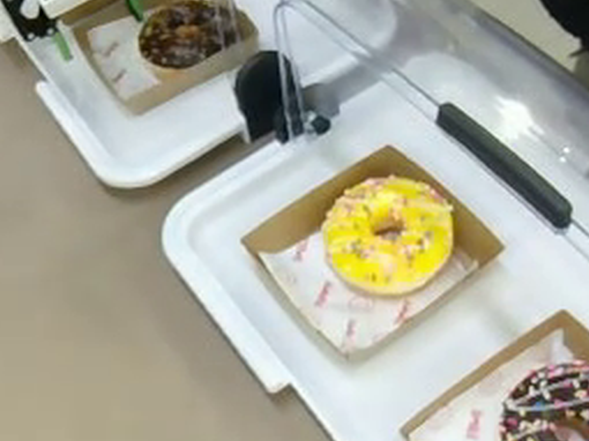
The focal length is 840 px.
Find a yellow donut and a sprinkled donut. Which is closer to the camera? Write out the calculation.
Yellow donut: at (386, 232), depth: about 58.8 cm
Sprinkled donut: at (571, 428), depth: about 47.0 cm
Depths: 47.0 < 58.8
Closer to the camera: sprinkled donut
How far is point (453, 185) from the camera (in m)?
0.621
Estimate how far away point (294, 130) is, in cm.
63.6
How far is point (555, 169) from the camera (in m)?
0.398
